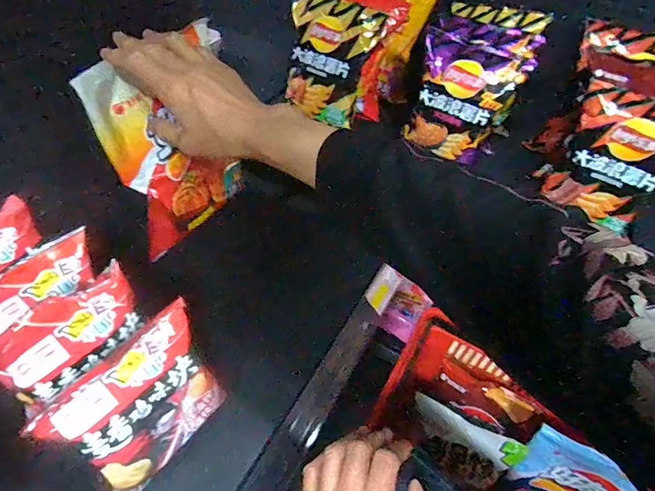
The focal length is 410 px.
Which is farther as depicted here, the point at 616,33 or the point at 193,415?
the point at 616,33

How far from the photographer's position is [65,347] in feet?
1.089

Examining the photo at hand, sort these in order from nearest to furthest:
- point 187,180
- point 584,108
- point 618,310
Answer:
point 618,310
point 187,180
point 584,108

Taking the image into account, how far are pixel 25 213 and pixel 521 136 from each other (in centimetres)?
77.5

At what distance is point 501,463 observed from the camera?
626 mm

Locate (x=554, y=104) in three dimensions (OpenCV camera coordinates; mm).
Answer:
(353, -220, 651)

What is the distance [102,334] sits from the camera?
348 mm

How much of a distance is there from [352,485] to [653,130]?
0.576 m

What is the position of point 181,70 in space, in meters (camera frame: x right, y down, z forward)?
(-0.131, -0.156, 0.366)

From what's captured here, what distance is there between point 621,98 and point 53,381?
724 millimetres

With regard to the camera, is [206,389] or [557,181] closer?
[206,389]

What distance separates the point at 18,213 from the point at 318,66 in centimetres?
49.5

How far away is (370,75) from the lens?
30.22 inches

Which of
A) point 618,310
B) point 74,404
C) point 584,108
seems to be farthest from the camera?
point 584,108

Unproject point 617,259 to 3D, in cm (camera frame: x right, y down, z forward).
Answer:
(15.4, 0.8, 22.4)

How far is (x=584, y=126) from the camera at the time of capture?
60.4 cm

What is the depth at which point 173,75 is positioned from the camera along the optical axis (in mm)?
361

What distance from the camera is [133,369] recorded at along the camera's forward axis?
325mm

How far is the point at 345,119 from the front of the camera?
2.452 feet

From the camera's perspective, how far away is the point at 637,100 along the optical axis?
1.806 ft

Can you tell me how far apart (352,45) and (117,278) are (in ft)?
1.712
